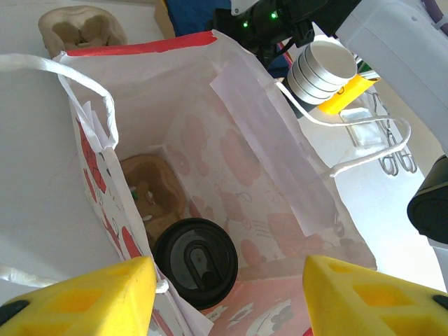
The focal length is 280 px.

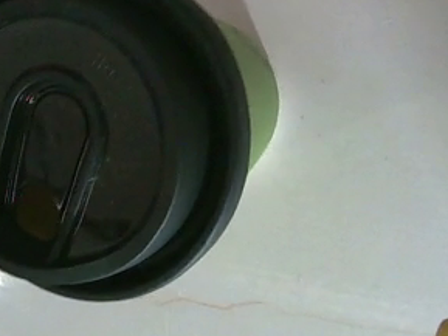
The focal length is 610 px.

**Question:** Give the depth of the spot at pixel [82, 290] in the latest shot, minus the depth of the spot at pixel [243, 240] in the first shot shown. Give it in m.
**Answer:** -0.155 m.

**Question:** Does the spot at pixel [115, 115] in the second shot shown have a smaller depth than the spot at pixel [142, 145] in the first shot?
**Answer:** Yes.

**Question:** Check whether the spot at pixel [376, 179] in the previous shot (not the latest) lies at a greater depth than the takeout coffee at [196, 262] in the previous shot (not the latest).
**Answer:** Yes.

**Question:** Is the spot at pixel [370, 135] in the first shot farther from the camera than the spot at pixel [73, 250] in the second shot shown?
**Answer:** Yes.

